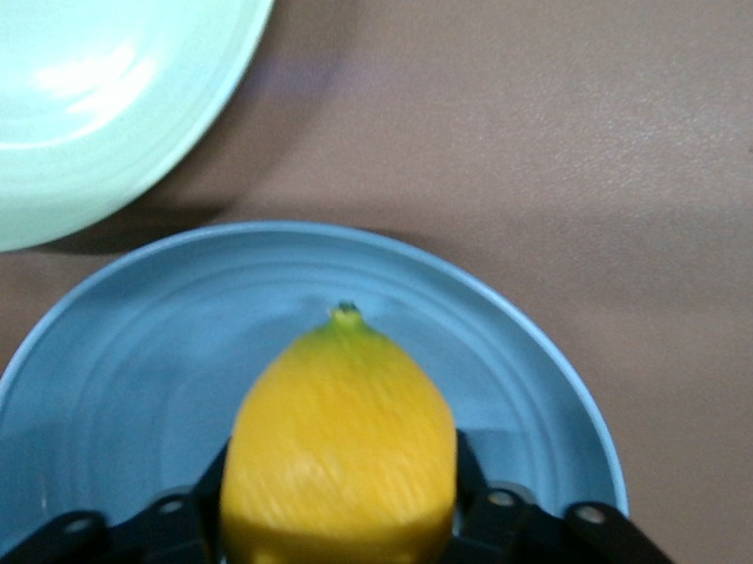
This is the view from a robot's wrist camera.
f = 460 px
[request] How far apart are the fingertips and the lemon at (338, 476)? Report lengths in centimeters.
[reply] 7.3 centimeters
